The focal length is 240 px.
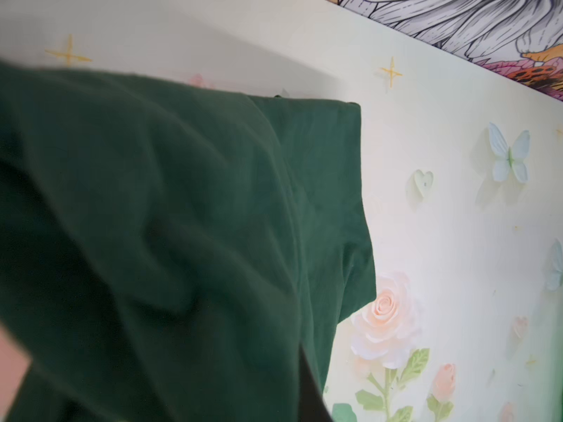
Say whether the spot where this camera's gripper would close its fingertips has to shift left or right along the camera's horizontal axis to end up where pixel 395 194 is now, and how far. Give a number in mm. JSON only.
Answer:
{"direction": "right", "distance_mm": 144}

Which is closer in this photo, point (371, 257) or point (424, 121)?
point (371, 257)

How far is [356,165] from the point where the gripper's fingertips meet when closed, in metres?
0.219

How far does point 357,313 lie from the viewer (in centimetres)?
28.2

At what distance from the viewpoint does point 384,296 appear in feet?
0.971

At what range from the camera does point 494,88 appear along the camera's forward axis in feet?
1.203

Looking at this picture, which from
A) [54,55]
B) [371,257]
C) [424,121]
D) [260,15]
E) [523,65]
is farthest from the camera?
[523,65]

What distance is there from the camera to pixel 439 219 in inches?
12.88

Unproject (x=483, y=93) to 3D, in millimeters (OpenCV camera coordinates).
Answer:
(300, -163, 357)

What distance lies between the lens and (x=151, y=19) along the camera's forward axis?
0.194 m

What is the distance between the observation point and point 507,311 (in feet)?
1.263

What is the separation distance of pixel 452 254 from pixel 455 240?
0.019 m

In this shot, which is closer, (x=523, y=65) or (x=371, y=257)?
(x=371, y=257)

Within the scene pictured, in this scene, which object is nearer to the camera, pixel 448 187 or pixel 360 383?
pixel 360 383

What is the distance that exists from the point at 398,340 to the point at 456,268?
0.426 feet

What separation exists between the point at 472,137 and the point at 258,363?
420mm

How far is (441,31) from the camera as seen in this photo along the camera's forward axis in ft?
0.998

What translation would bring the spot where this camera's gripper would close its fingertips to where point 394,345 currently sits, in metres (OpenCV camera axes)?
(0.143, 0.109, 0.207)

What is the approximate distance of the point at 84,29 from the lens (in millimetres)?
178

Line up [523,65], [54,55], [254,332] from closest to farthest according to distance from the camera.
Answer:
[254,332] < [54,55] < [523,65]

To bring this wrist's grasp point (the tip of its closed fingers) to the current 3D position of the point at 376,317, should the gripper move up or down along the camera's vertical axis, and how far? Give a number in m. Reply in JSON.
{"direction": "down", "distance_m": 0.073}

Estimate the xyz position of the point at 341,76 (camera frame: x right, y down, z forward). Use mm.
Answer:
(67, -143, 265)

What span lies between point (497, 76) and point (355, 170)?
12.08 inches

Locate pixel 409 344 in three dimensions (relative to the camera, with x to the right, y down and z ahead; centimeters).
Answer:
(16.3, 16.0, 31.3)

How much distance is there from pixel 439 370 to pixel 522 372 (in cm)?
19.1

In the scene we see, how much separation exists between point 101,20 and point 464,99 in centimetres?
43.6

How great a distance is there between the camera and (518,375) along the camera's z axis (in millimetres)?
397
